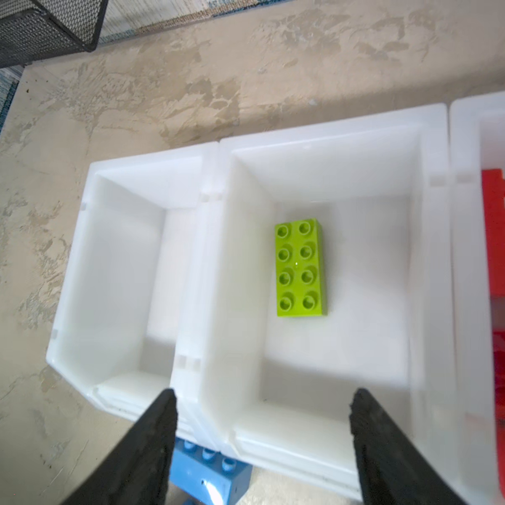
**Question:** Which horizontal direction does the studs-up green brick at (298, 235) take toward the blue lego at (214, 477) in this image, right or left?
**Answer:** Left.

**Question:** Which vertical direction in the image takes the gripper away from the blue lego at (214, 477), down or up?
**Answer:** Up.

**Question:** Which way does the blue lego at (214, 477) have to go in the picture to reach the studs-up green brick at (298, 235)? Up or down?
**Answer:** Up.

